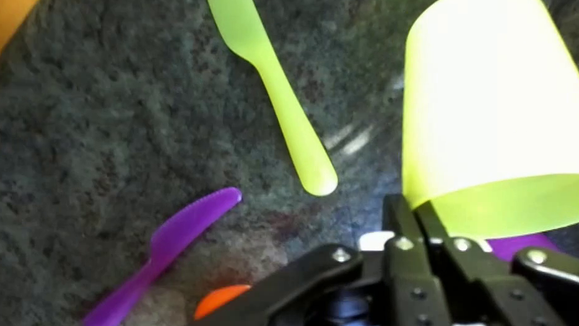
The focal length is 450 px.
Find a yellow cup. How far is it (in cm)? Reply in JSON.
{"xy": [504, 97], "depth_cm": 14.3}
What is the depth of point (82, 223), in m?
0.298
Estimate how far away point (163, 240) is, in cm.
30.5
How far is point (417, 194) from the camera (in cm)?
15.6
